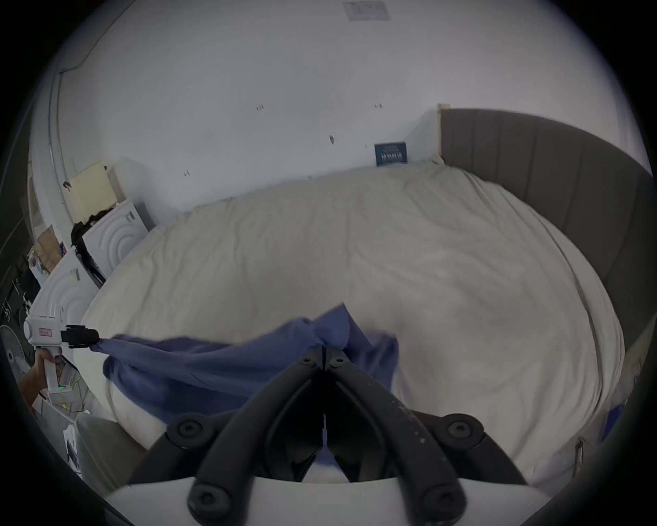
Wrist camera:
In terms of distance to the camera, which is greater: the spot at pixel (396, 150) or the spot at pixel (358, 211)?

The spot at pixel (396, 150).

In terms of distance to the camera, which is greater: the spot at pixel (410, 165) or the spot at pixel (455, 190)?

The spot at pixel (410, 165).

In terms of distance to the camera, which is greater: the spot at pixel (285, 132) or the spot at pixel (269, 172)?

The spot at pixel (269, 172).

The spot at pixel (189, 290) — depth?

Approx. 0.399 m.

